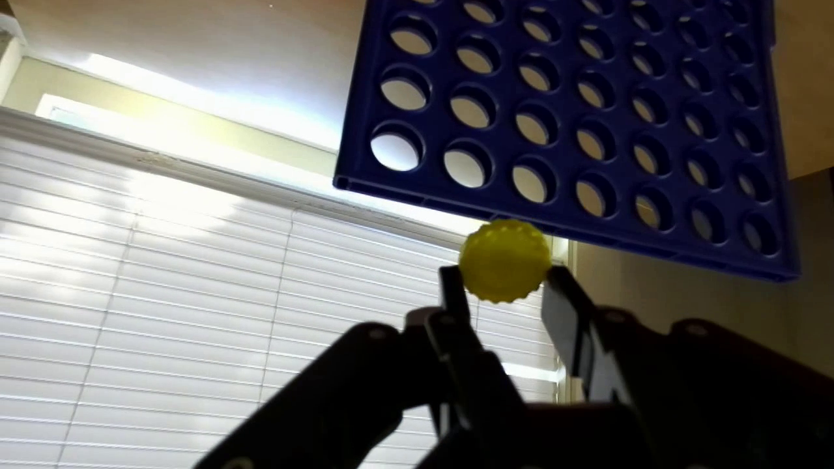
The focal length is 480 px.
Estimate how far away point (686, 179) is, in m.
0.255
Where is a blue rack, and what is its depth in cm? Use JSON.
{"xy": [586, 126], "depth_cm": 25.6}
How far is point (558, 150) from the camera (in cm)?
23.9
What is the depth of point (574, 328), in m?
0.136
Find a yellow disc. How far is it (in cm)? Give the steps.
Pixel: (505, 251)
Edges: (462, 274), (548, 246)
Apparent span = sqrt((548 - 462)^2 + (274 - 246)^2) = 90 px
Real span: about 3.0 cm
Distance = focal length * real span / apparent span = 480 * 3.0 / 90 = 16.0 cm
